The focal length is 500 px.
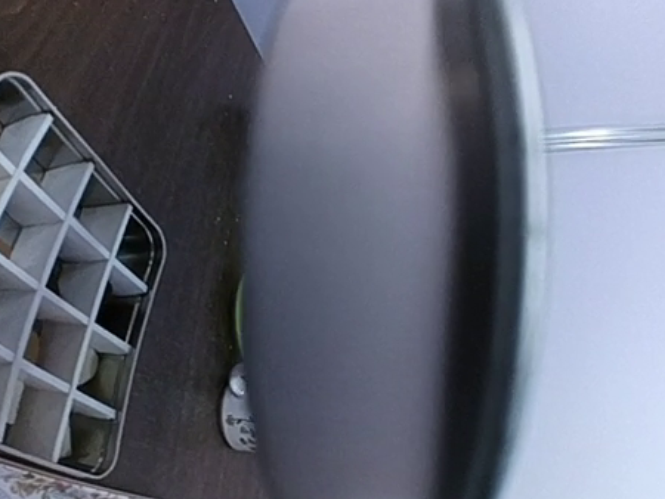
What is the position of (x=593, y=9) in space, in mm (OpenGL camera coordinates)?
(375, 352, -605)

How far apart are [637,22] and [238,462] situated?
0.818 m

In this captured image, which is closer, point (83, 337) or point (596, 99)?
point (83, 337)

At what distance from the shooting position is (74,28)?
0.332 meters

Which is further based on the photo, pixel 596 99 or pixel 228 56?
pixel 596 99

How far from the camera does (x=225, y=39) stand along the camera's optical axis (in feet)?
1.893

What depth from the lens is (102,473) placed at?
0.865 feet

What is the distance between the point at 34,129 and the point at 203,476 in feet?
1.216

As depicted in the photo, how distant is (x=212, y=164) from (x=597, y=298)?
594 millimetres

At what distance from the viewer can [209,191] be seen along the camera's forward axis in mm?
533

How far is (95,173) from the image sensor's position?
0.989 feet

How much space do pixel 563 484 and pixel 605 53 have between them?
65.3 cm

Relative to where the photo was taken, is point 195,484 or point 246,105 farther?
point 246,105

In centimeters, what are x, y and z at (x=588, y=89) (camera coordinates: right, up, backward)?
(43.0, 27.3, -74.3)

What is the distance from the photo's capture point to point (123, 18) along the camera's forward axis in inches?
15.38

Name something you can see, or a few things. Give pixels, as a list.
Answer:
- lid [380, 275]

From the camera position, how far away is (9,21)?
270 millimetres

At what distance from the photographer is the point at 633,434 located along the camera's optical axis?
59.0 centimetres
